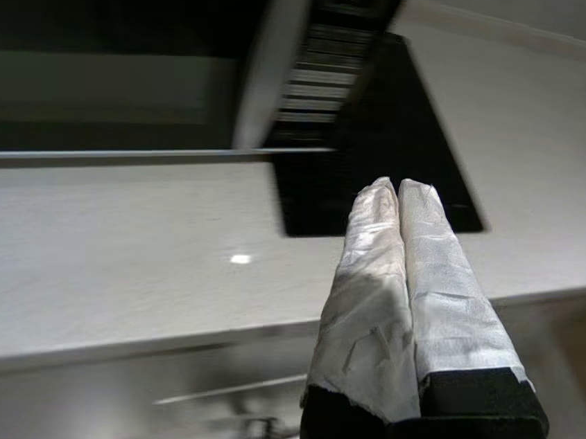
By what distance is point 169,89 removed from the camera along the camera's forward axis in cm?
42.5

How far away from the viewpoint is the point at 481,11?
0.860 metres

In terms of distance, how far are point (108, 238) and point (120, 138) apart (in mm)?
98

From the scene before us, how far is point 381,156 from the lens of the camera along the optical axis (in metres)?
0.612

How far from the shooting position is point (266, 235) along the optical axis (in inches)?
20.06

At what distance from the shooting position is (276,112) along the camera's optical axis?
47.7 cm

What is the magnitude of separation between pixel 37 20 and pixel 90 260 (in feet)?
0.683

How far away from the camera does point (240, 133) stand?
0.490 meters

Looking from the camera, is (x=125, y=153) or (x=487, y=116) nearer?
(x=125, y=153)

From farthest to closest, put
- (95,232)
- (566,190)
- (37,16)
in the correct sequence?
(566,190) → (95,232) → (37,16)

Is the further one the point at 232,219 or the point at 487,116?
the point at 487,116

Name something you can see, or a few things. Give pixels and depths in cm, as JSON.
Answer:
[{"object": "cooktop", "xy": [393, 141], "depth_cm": 63.4}]

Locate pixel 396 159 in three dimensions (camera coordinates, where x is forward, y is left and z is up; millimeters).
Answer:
(617, -145, 84)

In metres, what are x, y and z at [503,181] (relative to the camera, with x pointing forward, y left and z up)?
(0.673, -0.332, 0.061)

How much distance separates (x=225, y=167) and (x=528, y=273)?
42.9 cm

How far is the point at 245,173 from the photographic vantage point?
21.38 inches

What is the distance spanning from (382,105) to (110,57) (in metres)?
0.403

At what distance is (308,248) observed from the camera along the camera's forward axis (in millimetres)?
514
